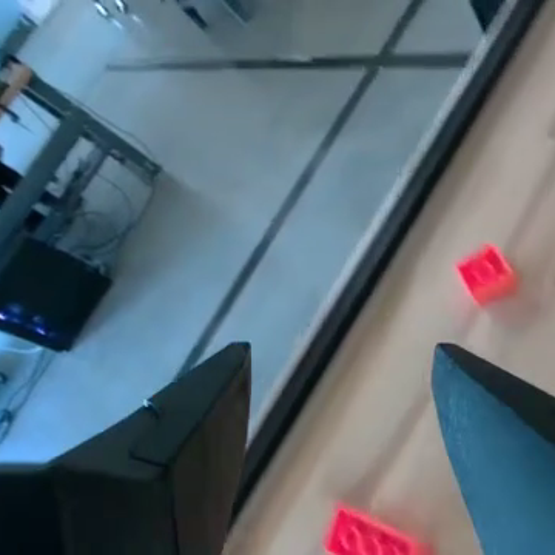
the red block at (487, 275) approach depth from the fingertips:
234 mm
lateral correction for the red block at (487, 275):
Right
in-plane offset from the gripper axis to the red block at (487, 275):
Right by 118 mm, then down by 59 mm
